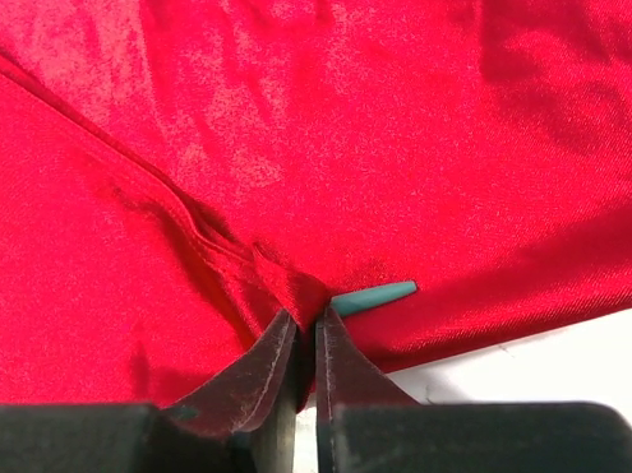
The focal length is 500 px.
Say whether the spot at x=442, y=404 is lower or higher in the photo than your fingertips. In the photo, the spot at x=442, y=404 appears lower than the fingertips.
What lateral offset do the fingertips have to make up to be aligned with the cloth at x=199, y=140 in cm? Best guess: 4.2 cm to the left.
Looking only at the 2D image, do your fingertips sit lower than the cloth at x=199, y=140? Yes.
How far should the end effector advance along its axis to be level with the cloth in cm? It's 7.3 cm.
